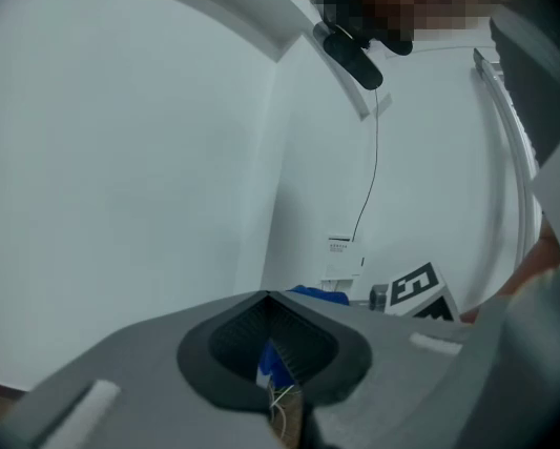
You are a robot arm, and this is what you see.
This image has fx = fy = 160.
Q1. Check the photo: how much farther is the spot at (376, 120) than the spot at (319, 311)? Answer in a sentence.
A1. The spot at (376, 120) is more remote from the camera than the spot at (319, 311) by 0.754 meters.

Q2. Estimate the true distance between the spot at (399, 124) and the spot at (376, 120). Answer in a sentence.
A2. The estimated distance from the spot at (376, 120) to the spot at (399, 124) is 0.152 meters.

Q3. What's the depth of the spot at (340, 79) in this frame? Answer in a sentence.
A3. The distance between the lens and the spot at (340, 79) is 0.624 meters.

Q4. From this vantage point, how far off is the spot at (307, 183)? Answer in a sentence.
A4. The spot at (307, 183) has a depth from the camera of 0.534 meters.

